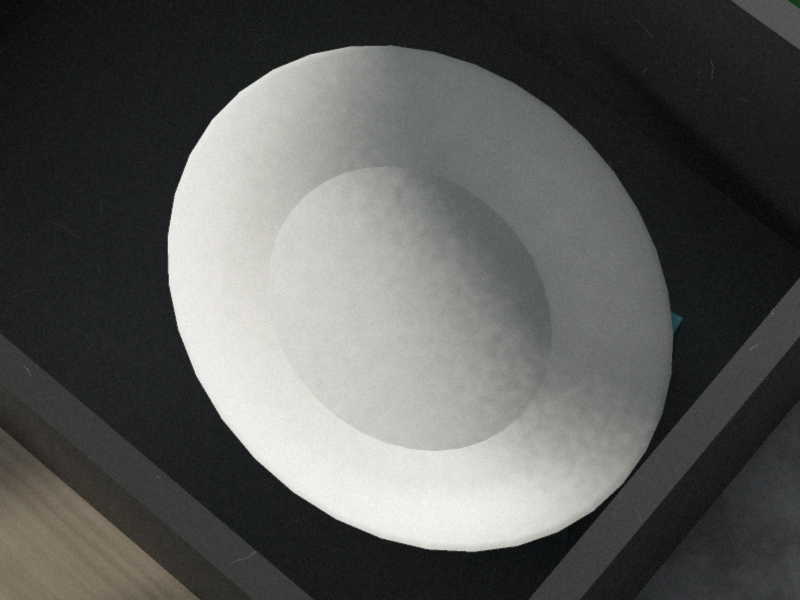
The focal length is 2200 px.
[request] Which one's further back, the point at [95, 394] or the point at [685, 459]?
[reply] the point at [95, 394]
[request] How far is the plate at [420, 298] from where the picture was taken?
[reply] around 87.7 cm
[request] Work out how far the point at [754, 558] is from the plate at [420, 298].
[reply] around 18.7 cm
[request] What's the spatial distance between the point at [685, 459] and the point at [578, 445]?
[reply] around 10.1 cm
